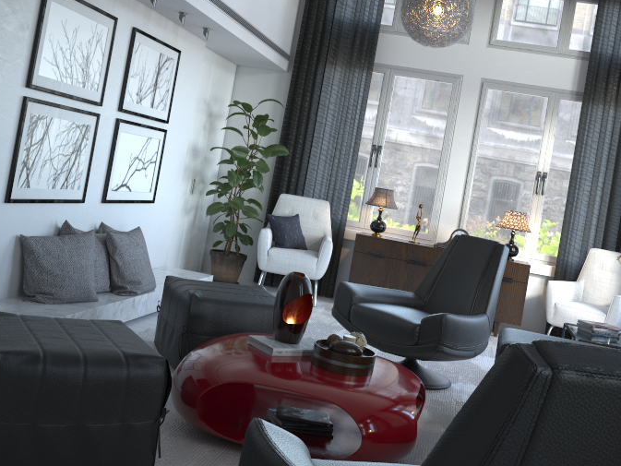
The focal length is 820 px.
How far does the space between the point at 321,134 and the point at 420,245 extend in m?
1.35

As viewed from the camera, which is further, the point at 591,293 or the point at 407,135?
the point at 407,135

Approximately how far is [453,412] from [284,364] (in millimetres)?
1257

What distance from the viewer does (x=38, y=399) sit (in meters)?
2.43

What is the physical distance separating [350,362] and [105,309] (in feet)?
5.95

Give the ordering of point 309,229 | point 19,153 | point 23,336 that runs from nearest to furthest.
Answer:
point 23,336, point 19,153, point 309,229

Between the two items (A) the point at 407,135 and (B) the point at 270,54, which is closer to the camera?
(B) the point at 270,54

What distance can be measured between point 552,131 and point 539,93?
34cm

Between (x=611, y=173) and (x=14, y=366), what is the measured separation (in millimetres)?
5418

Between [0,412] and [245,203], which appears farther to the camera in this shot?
[245,203]

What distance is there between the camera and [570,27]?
675 centimetres

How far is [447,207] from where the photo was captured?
23.0ft

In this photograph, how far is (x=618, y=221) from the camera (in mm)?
6616

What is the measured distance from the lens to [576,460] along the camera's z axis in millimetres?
1295

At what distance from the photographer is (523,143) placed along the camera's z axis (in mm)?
6885

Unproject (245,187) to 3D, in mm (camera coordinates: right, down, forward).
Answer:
(-552, -389, 7007)

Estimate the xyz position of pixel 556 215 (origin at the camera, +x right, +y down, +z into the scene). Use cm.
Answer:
(207, -15, 686)

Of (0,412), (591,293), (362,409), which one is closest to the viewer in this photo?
(0,412)

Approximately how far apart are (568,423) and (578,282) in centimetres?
556

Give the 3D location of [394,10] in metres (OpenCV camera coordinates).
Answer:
(0.74, -1.95, 7.04)

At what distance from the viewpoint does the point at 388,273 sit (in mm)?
6638

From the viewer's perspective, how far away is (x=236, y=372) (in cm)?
298

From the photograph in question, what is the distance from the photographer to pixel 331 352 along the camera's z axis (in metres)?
3.11
